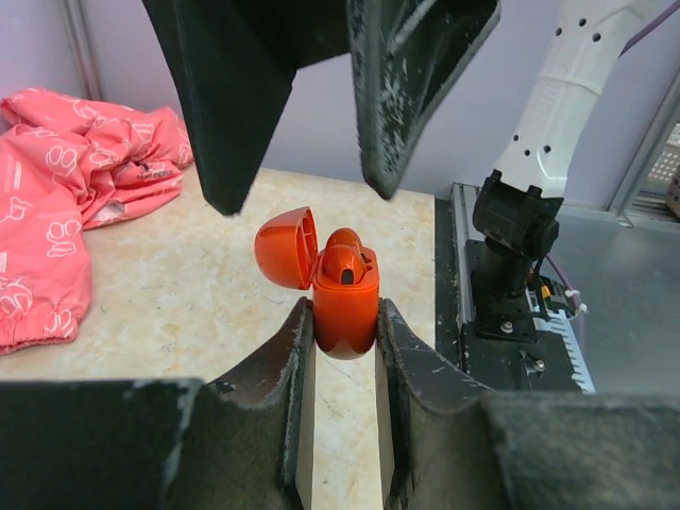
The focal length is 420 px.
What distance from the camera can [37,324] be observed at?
1.287ft

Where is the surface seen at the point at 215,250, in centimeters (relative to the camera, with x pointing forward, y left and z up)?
(55.4, 17.4, 0.7)

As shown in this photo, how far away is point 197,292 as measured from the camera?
0.482m

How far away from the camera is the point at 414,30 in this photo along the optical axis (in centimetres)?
10.8

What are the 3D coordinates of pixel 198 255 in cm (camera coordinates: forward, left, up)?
(54.1, 19.2, 0.0)

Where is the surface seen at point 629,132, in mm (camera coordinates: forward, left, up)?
(681, -471, 205)

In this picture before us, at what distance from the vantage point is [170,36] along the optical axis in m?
0.127

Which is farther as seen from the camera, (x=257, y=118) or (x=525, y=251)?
(x=525, y=251)

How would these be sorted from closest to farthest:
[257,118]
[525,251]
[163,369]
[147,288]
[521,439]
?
[521,439] < [257,118] < [163,369] < [525,251] < [147,288]

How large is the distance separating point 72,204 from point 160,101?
35.5 cm

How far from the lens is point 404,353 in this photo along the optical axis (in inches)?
3.80

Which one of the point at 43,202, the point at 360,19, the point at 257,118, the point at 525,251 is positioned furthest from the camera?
the point at 43,202

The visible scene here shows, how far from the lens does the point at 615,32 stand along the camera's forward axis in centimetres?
35.3

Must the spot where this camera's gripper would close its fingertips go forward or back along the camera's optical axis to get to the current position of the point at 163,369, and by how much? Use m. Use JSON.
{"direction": "forward", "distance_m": 0.241}

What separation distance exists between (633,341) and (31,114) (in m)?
0.904

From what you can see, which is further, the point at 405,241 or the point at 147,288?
the point at 405,241

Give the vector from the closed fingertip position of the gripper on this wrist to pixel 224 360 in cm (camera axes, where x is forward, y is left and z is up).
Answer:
(25.6, 11.9, -8.4)

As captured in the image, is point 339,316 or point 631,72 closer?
point 339,316

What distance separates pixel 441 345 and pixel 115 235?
0.449m

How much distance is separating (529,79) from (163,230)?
617 millimetres

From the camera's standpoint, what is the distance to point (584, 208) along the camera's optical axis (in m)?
0.744

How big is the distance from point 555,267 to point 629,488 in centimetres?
59.8

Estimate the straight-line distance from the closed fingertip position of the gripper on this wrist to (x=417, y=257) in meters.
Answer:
0.446

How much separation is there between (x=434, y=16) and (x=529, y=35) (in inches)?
25.28

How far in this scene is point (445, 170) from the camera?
779mm

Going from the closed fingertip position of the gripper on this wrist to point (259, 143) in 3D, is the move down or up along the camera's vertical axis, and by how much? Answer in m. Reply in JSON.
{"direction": "up", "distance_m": 0.060}

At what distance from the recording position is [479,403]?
3.9 centimetres
